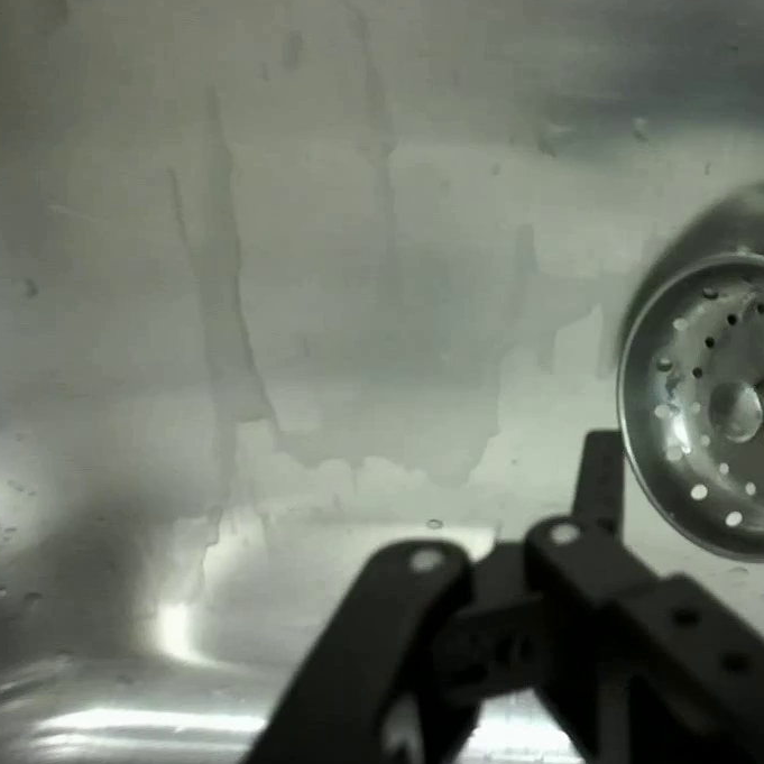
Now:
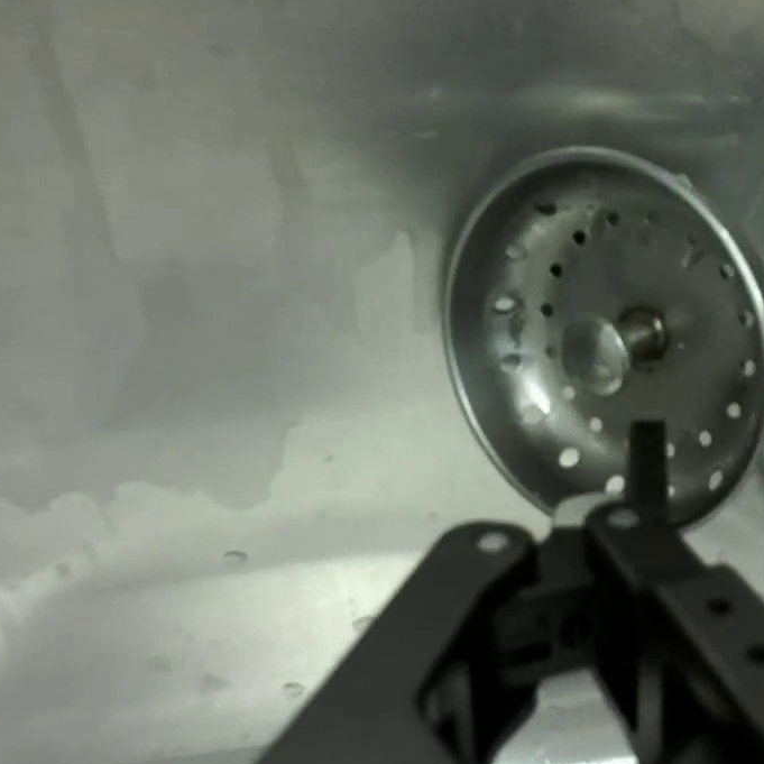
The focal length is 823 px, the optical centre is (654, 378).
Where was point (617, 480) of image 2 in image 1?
[735, 515]
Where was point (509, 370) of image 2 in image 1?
[661, 417]
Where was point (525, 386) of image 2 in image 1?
[672, 430]
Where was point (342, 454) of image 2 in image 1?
[526, 460]
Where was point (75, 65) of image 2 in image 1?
[401, 168]
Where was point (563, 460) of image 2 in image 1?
[694, 493]
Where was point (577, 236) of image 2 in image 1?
[730, 318]
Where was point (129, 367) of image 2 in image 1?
[391, 375]
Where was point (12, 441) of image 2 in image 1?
[304, 415]
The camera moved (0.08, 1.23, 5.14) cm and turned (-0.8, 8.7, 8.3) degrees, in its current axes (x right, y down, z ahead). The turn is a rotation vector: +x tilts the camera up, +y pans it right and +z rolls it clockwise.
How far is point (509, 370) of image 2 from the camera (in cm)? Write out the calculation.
Same point in image 1: (661, 417)
Lens distortion: small
Without the rotation = (661, 417) rotated by (0.8, -8.7, -8.3) degrees = (540, 414)
Parallax in y = 414 - 370 = 44 px
Pixels from centre = 414 - 378 = 36 px
Depth = (focal length * move down - pixels from centre * move ahead) / parallax = (823 * 1.23 - 36 * 5.14) / 44 = (1012.29 - 185.04) / 44 = 827.25 / 44 = 18.8 cm
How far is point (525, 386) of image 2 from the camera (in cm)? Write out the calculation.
Same point in image 1: (672, 430)
Lens distortion: small
Without the rotation = (672, 430) rotated by (0.8, -8.7, -8.3) degrees = (553, 425)
Parallax in y = 425 - 386 = 39 px
Pixels from centre = 425 - 378 = 47 px
Depth = (focal length * move down - pixels from centre * move ahead) / parallax = (823 * 1.23 - 47 * 5.14) / 39 = (1012.29 - 241.58) / 39 = 770.71 / 39 = 19.8 cm
